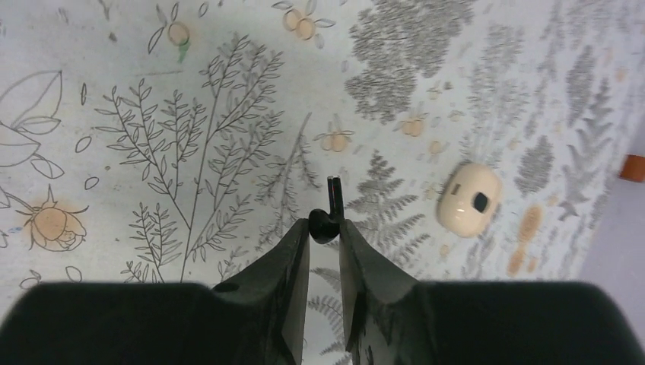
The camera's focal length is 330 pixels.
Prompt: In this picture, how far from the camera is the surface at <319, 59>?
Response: The camera is 6.6 inches from the surface at <319, 59>.

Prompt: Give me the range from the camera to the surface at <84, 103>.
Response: It's roughly 4.8 inches from the lens.

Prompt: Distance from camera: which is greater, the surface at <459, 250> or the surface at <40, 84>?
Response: The surface at <459, 250> is further away.

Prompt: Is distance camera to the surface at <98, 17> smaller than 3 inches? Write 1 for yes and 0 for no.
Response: 0

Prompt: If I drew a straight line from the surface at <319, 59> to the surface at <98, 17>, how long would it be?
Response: I get 3.7 inches.

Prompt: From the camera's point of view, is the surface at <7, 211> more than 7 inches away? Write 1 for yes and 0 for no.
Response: 0

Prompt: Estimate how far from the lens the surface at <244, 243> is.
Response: The depth is 6.8 inches.

